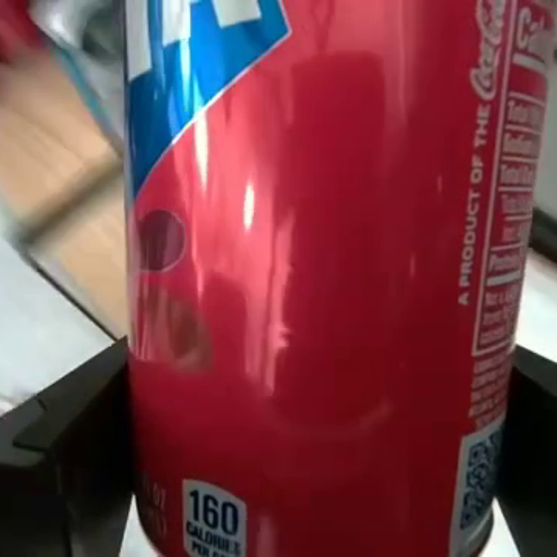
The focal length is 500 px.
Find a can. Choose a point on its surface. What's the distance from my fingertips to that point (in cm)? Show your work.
Where the fingertips would meet: at (306, 363), depth ≈ 10.9 cm
Can: at (338, 263), depth ≈ 6.4 cm
Forward = object depth - fingertip depth = 6.4 - 10.9 = -4.5 cm
Right of the fingertips ≈ 0.0 cm
Down from the fingertips ≈ -2.0 cm
Straight-line distance = √(forward² + right² + down²) = √((-4.5)² + 0.0² + (-2.0)²) = 4.9 cm
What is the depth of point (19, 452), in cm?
6.0
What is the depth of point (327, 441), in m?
0.068
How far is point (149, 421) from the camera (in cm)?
7.9
